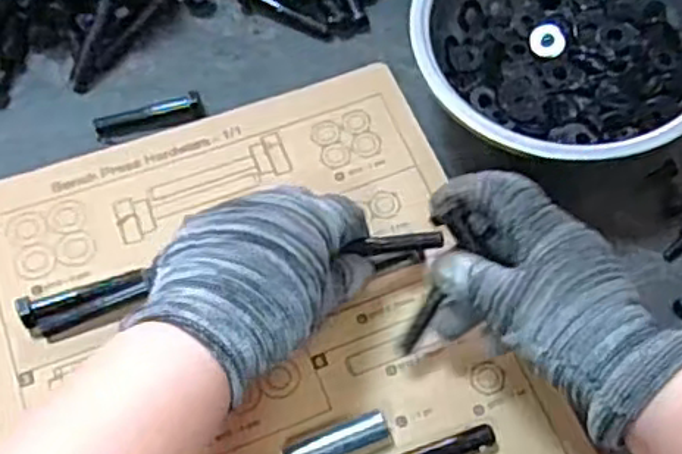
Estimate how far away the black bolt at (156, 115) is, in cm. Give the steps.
Opposite edges: (95, 134), (203, 104)
Real size ≈ 6.4 cm
Size in the image = √((203 - 95)² + (134 - 104)²) = 112 px
Focal length ≈ 840 px
Distance from the camera = focal length × real size / size in the image = 840 × 6.4 / 112 = 48.0 cm
